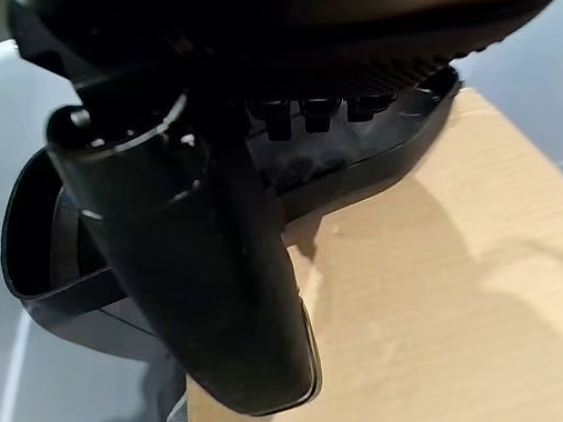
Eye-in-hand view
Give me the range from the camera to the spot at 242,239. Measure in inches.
2.5
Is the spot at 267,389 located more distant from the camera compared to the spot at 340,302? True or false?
False
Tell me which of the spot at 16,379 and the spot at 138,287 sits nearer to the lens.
spot at 138,287
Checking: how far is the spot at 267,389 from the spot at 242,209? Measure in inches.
2.0
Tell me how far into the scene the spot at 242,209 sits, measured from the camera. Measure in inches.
2.4
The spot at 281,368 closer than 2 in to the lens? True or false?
False
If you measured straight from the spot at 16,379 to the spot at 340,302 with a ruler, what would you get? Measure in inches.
7.6
